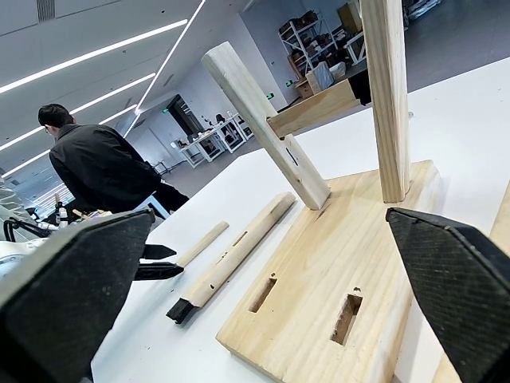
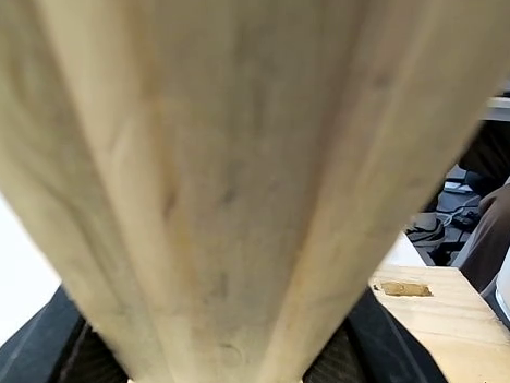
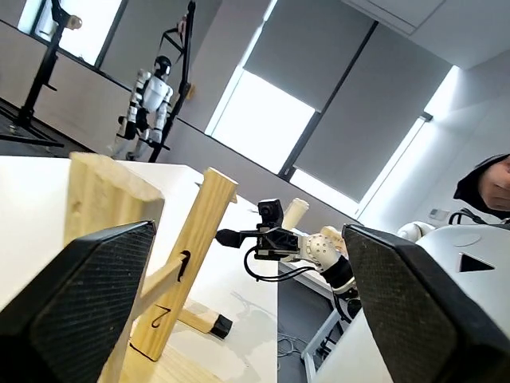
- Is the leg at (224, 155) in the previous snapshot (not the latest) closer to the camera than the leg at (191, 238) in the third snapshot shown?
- yes
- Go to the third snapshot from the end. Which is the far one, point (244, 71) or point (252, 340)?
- point (244, 71)
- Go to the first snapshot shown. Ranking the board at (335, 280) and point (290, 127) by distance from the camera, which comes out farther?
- point (290, 127)
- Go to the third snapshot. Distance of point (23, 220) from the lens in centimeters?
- 38.2 cm
